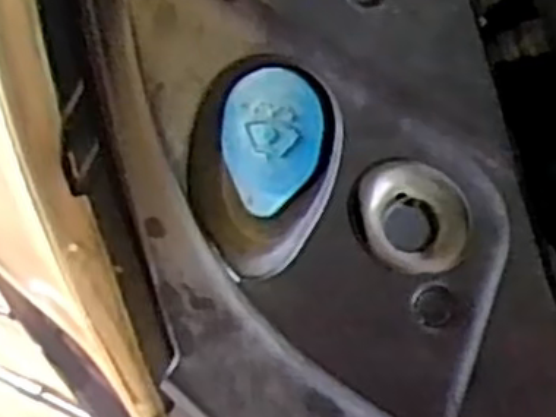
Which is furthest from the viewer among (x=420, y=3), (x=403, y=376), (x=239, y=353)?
(x=239, y=353)

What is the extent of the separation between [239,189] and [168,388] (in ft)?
0.38

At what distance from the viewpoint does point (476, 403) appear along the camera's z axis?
39.0 centimetres

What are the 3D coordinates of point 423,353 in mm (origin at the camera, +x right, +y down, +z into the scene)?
(62, 61, 396)

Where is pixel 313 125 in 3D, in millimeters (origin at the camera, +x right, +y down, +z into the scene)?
(15, -36, 402)

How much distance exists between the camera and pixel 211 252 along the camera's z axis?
43.3 centimetres

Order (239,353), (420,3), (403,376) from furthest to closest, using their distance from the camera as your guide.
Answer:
1. (239,353)
2. (403,376)
3. (420,3)

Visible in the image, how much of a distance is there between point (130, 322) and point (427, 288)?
165 mm

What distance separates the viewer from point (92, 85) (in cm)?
42.7

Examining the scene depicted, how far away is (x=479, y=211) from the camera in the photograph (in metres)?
0.38

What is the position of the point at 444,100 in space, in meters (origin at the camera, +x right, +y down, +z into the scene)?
(0.066, -0.043, 0.372)

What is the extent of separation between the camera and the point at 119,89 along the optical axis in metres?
0.43

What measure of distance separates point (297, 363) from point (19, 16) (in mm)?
193

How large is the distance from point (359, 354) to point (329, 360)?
16 millimetres

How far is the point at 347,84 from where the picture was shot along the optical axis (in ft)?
1.27

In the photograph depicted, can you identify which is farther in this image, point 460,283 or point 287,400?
point 287,400

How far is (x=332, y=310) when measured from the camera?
0.41m

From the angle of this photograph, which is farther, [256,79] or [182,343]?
[182,343]

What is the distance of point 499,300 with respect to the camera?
383 millimetres

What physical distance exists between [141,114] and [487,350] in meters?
0.18

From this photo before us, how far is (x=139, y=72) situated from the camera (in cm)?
41.9

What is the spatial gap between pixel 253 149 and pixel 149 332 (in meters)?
0.12
